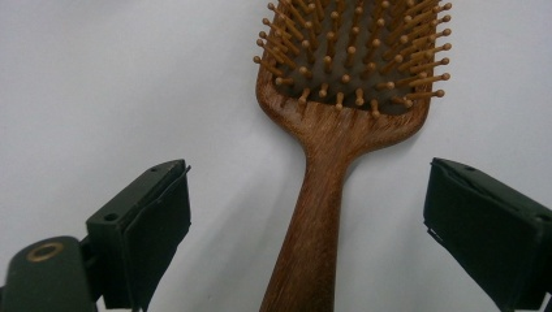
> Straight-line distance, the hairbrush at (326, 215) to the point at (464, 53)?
0.121 m
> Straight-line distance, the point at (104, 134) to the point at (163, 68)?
0.048 m
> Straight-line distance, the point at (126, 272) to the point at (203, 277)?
0.069 m
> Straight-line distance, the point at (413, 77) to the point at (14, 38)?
0.229 m
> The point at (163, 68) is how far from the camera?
0.161 m
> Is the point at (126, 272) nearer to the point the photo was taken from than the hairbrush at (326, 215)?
Yep
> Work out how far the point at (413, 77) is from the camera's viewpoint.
0.120 m
